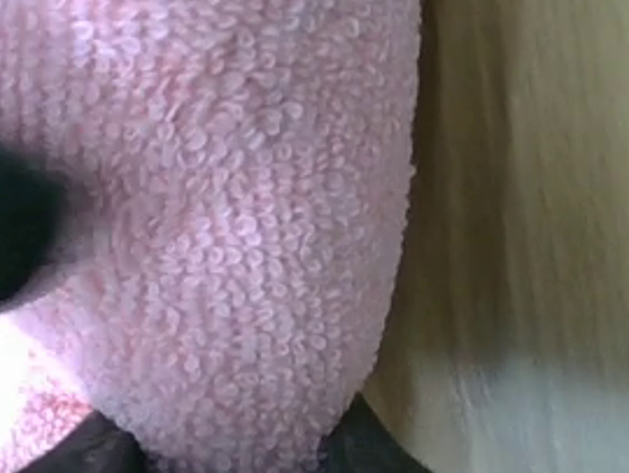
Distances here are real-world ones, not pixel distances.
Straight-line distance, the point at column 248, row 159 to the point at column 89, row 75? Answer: 0.8 inches.
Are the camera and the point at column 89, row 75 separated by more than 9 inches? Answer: No.
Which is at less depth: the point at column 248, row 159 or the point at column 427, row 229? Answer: The point at column 248, row 159.
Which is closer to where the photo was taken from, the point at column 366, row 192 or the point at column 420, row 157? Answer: The point at column 366, row 192.
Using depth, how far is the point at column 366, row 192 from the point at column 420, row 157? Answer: 1.0 inches.
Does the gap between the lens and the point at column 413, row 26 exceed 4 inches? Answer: Yes.
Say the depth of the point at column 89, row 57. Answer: 4.1 inches.
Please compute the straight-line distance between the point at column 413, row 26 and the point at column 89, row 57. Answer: 1.7 inches.
